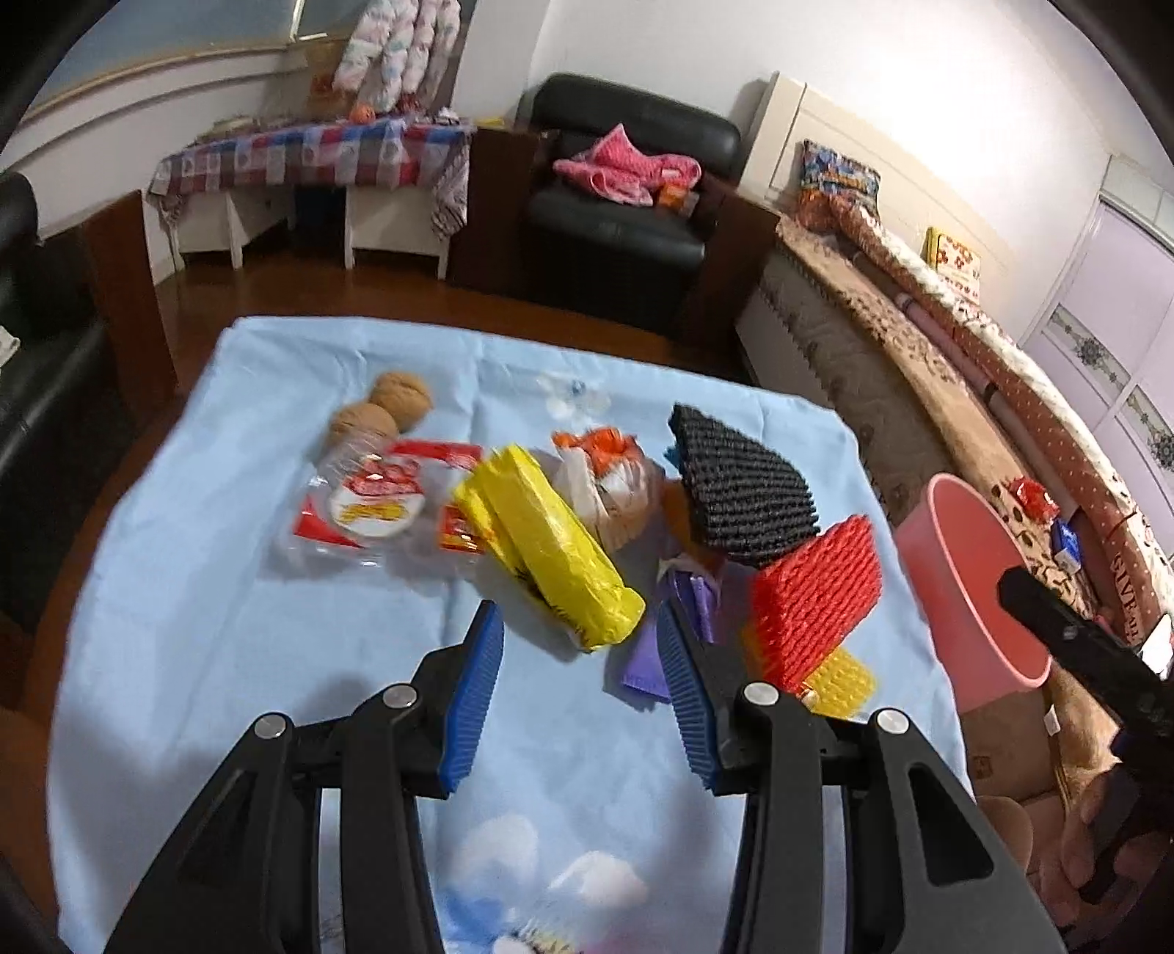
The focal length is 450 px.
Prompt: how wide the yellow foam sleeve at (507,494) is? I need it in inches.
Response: 1.4 in.

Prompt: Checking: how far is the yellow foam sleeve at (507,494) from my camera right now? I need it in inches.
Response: 7.0 in.

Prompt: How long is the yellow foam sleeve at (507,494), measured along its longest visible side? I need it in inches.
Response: 3.6 in.

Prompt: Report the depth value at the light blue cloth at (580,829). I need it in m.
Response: 0.141 m.

